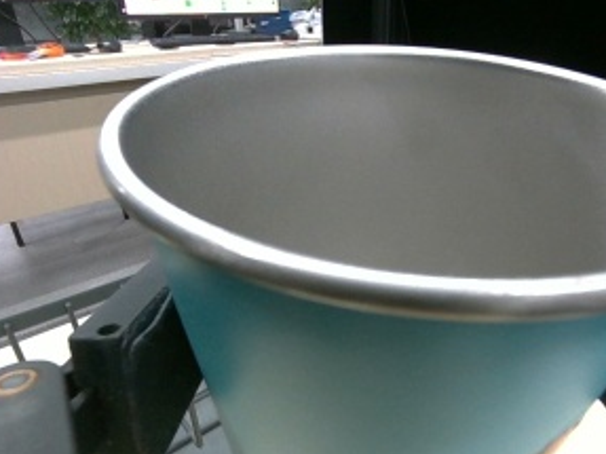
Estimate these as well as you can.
How much distance separates the camera from the spot at pixel 245,159 in centimetres? Round it. Return JSON.
=> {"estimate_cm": 10}
Quick one: depth of the spot at pixel 93,81 in centimetres? Round it. Return JSON.
=> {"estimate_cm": 134}
If you stretched a string from the spot at pixel 471,36 straight to the spot at pixel 425,197, how long would it be in centimetres? Round it. Return JSON.
=> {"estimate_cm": 124}
Does the spot at pixel 471,36 appear closer to the camera than the spot at pixel 74,112 in this picture? Return JSON.
=> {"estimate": true}
